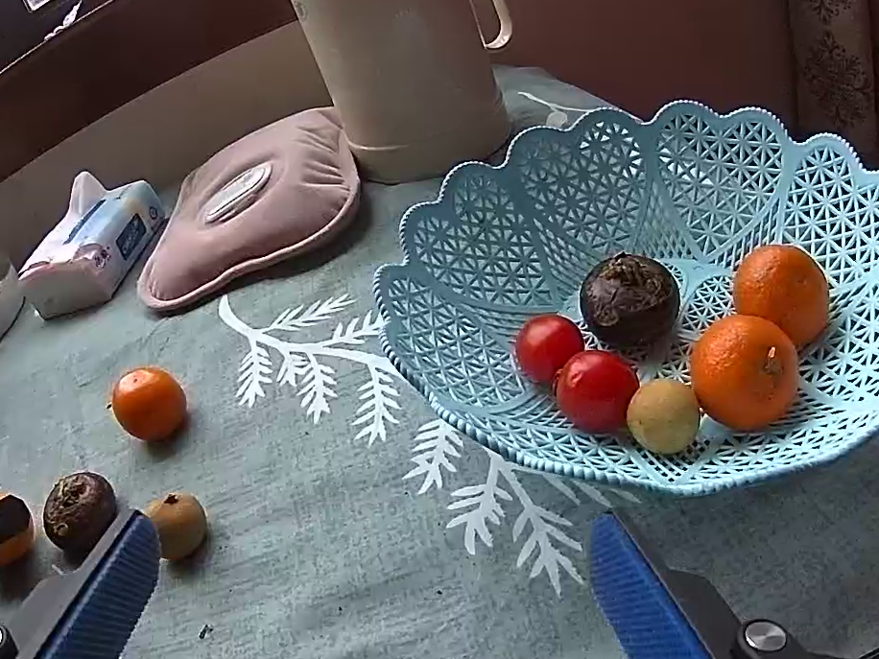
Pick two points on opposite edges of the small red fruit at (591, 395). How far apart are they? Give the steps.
Actual size ≈ 2.8 cm
Opposite edges: (580, 428), (607, 352)
Size in pixels = √((607 − 580)² + (428 − 352)²) = 81 px
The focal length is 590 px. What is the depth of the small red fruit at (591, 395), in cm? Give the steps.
Distance = focal length × actual size / size in pixels = 590 × 2.8 / 81 = 20.4 cm
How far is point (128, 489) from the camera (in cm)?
27.3
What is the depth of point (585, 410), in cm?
19.1
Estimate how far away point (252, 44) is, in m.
0.562
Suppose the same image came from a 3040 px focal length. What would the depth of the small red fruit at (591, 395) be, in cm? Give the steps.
Distance = focal length × actual size / size in pixels = 3040 × 2.8 / 81 = 105.1 cm
